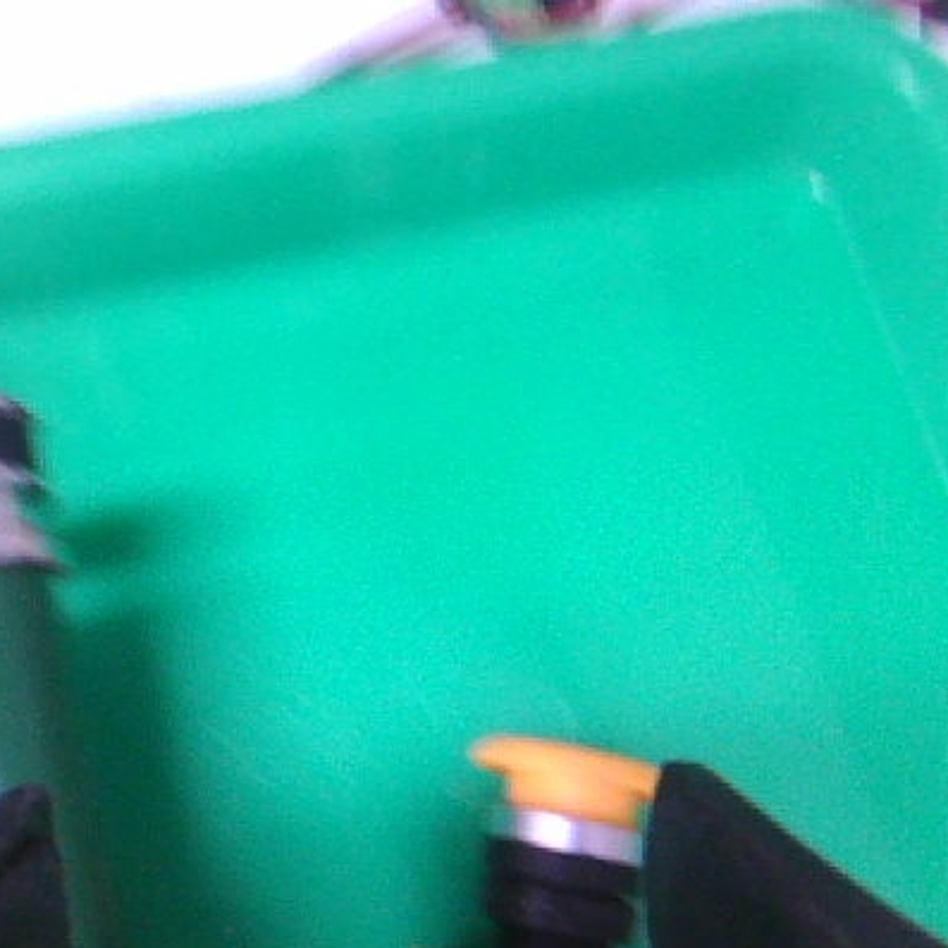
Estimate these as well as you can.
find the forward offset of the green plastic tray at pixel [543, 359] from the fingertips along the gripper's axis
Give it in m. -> About 0.168 m
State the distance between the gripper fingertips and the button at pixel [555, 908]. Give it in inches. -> About 3.8 in
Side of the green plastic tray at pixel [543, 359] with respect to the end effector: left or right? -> Right
